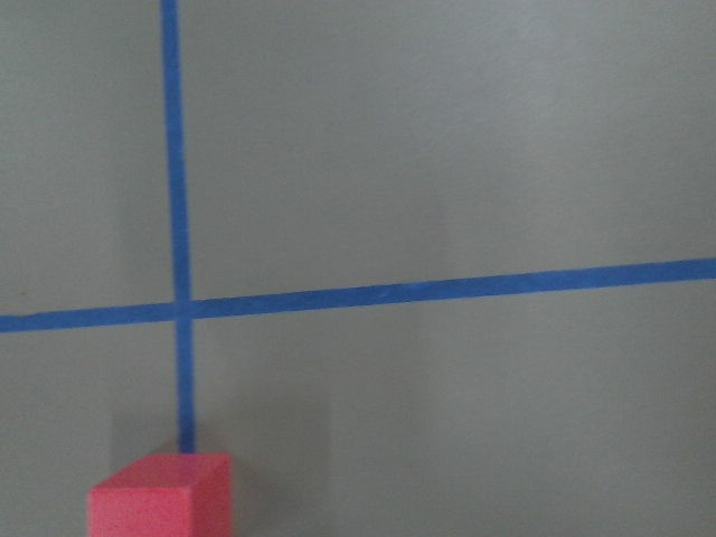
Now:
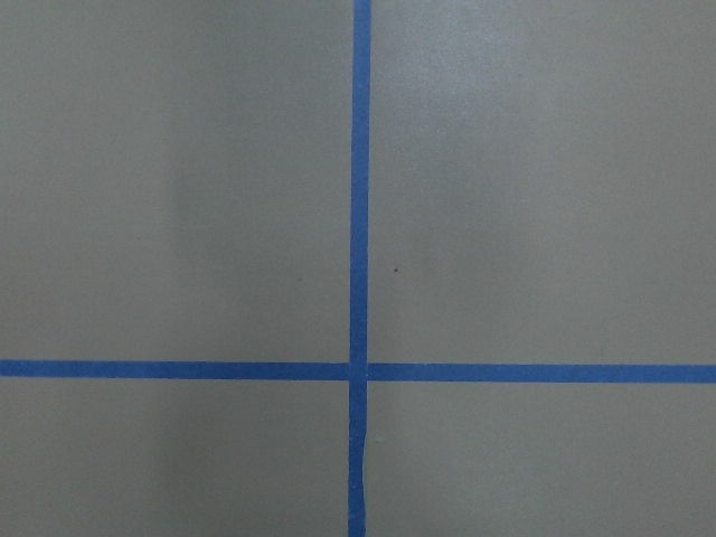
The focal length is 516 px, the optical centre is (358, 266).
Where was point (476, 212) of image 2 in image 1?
out of view
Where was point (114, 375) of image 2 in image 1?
[642, 284]
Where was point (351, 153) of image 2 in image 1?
out of view
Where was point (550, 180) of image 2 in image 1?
out of view
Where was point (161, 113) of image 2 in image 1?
out of view
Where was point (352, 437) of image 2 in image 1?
out of view
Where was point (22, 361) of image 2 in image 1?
[526, 278]
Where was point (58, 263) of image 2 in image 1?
[558, 161]
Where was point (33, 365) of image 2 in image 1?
[539, 281]
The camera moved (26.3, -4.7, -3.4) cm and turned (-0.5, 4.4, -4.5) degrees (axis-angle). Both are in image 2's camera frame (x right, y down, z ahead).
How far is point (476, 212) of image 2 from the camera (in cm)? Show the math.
Same point in image 1: out of view, so can't triangulate
Depth by eye ≈ 29.7 cm
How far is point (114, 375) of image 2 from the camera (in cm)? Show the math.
Same point in image 1: (642, 284)
Lens distortion: small
With the camera's turn undone = (642, 284) rotated by (0.5, -4.4, 4.5) degrees = (590, 299)
Shift in x = 590 - 114 = 476 px
Pixels from centre = 590 - 358 = 232 px
Depth = (focal length * move right - pixels from centre * move ahead) / shift = (516 * 26.3 - 232 * (-3.4)) / 476 = (13570.8 - (-788.8)) / 476 = 14359.6 / 476 = 30.2 cm
